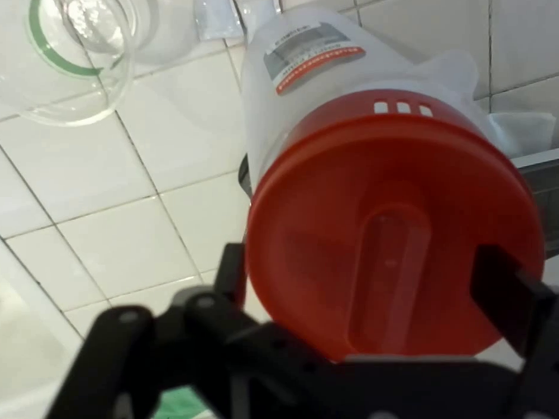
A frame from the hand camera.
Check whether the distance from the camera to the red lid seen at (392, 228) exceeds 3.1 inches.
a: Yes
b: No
a
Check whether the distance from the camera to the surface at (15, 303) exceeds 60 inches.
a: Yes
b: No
b
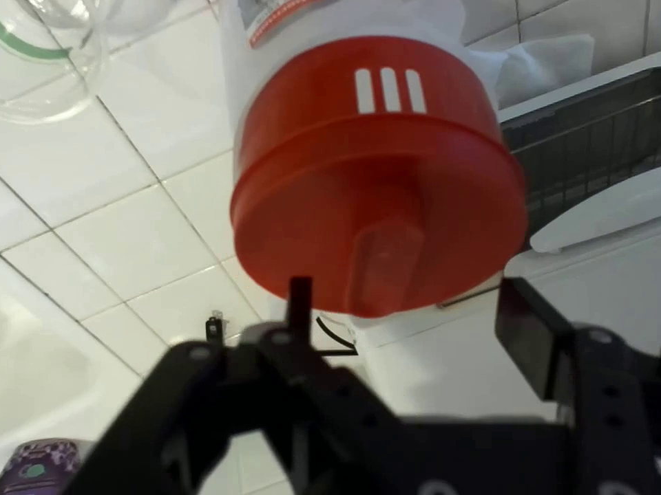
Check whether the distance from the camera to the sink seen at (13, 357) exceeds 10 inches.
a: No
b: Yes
b
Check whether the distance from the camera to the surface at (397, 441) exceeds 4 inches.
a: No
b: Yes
a
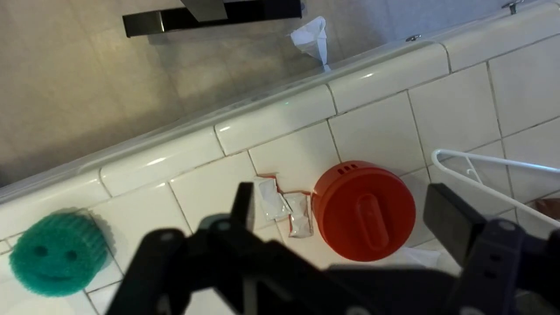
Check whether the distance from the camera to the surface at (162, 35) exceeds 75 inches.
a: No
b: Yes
a
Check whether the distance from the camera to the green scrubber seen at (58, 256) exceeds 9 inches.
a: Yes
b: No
a
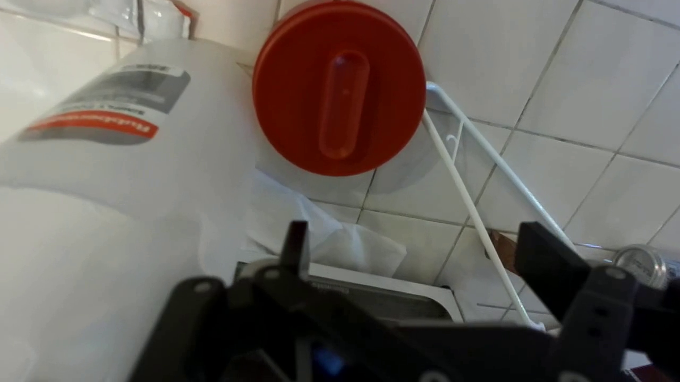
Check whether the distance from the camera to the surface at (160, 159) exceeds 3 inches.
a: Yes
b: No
a
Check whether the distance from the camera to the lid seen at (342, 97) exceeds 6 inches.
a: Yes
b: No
a
